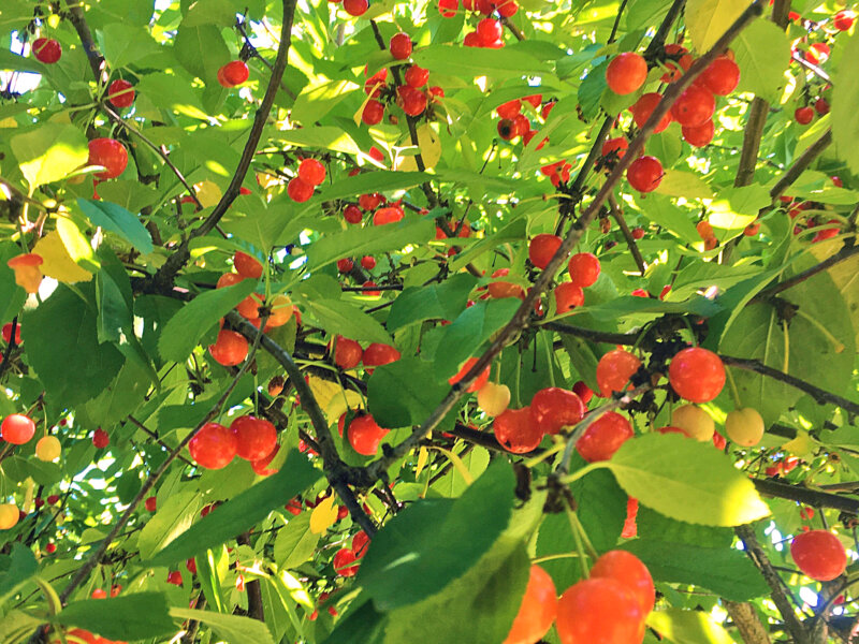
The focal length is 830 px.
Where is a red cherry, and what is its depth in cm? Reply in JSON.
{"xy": [627, 575], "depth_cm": 15.4}
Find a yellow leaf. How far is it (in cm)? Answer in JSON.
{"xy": [59, 260], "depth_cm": 26.7}
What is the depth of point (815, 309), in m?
0.26
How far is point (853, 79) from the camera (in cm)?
18.6
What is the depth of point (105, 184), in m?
0.36
